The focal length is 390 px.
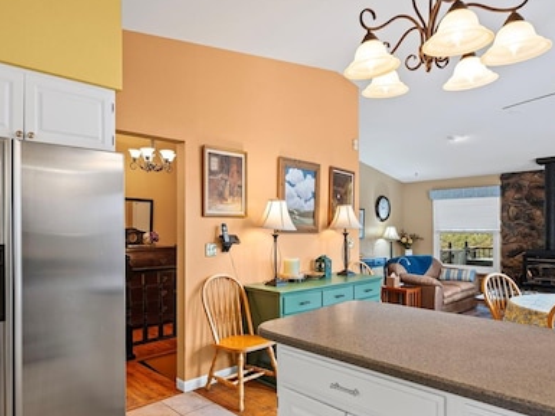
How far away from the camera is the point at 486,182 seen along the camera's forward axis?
7.88 m

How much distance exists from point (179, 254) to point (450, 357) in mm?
2169

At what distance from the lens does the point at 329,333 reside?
1515 millimetres

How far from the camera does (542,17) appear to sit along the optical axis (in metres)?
3.52

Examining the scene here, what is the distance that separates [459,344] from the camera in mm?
1442

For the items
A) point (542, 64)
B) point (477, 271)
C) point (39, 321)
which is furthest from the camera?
point (477, 271)

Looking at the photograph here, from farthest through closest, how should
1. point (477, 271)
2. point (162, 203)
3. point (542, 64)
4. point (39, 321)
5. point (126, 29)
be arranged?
point (477, 271) → point (162, 203) → point (542, 64) → point (126, 29) → point (39, 321)

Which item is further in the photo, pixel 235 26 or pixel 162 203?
pixel 162 203

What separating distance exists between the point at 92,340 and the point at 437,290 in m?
4.97

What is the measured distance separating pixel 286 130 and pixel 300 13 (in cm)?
118

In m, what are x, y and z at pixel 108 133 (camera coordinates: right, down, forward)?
(-0.89, -0.39, 2.00)

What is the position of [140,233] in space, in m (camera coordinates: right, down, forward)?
(-1.69, 0.32, 4.65)

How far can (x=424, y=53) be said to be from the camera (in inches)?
69.8

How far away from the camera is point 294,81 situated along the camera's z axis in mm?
3971

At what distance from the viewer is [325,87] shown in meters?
4.32

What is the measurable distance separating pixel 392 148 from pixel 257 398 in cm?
505

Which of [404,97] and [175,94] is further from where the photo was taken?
[404,97]

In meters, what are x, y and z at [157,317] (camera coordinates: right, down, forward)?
(-1.33, 1.21, 4.17)

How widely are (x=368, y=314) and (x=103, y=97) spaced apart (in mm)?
1697

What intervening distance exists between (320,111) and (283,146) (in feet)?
2.29

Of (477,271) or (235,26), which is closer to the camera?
(235,26)

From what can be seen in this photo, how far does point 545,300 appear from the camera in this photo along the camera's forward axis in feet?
11.5

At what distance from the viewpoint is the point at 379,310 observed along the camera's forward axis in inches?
75.6
